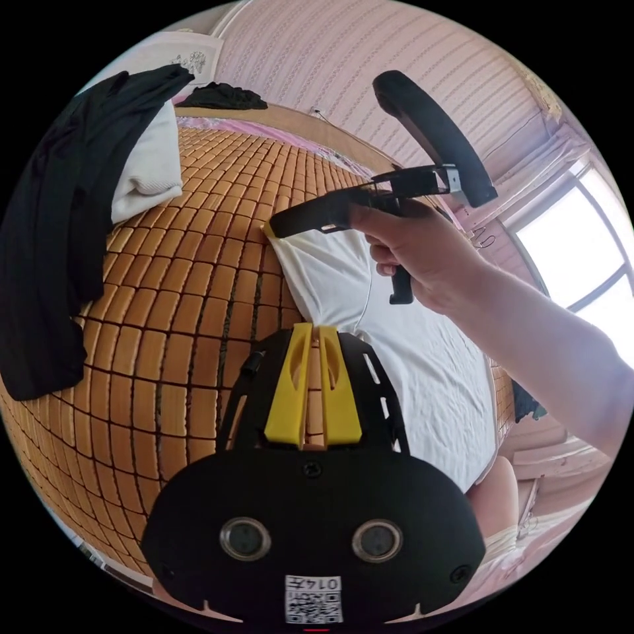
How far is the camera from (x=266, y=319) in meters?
0.179

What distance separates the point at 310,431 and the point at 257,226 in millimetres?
245

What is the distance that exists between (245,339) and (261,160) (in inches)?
15.11

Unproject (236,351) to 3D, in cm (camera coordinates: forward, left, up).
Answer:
(15.4, 7.3, -2.5)

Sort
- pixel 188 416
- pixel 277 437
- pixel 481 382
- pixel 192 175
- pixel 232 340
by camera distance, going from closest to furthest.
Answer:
pixel 277 437, pixel 188 416, pixel 232 340, pixel 192 175, pixel 481 382

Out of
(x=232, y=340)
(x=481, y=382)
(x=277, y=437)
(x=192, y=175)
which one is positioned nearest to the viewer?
(x=277, y=437)

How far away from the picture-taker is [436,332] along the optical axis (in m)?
0.318

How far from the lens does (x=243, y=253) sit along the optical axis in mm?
195

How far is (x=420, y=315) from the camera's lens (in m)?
0.311

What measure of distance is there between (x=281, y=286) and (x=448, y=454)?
1.205ft

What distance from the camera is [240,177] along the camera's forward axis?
0.791ft

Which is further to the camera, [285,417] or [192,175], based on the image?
[192,175]

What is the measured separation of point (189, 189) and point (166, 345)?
0.769 ft

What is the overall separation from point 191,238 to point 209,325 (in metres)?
0.111

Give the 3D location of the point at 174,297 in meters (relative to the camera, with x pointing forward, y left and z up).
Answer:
(0.143, 0.136, 0.024)

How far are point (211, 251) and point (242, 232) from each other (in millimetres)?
50

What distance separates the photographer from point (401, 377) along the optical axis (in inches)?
8.90

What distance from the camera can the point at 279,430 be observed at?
0.061 meters

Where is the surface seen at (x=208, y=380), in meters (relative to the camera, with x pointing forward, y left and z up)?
(0.134, 0.092, -0.047)

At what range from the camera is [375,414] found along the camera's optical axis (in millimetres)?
67

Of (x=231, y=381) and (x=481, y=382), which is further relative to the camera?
(x=481, y=382)

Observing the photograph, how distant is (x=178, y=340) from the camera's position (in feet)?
0.437
